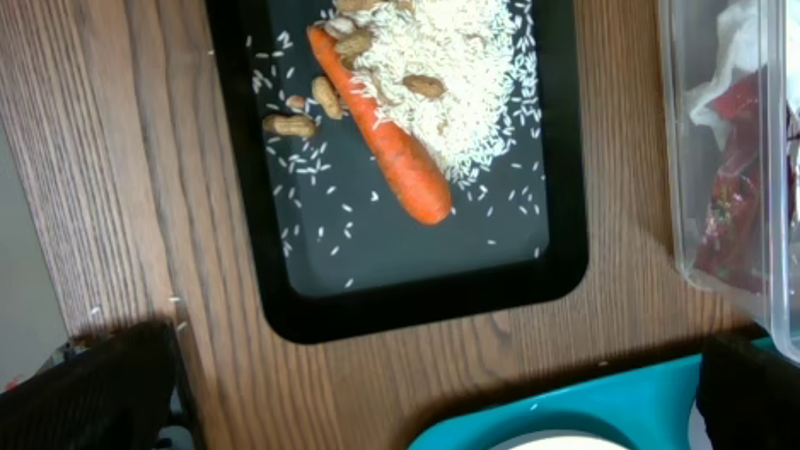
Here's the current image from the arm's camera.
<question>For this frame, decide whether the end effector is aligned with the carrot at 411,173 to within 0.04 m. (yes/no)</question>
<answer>No.</answer>
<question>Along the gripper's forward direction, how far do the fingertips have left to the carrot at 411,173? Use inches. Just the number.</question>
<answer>8.1</answer>
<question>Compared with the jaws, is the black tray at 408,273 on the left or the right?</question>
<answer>left</answer>
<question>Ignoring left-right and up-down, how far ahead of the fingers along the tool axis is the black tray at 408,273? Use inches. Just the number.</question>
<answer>8.3</answer>
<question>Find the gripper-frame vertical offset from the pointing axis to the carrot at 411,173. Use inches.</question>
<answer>down: 2.8</answer>
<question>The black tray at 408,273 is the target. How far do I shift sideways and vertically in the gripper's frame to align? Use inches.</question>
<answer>left: 0.7, down: 5.7</answer>
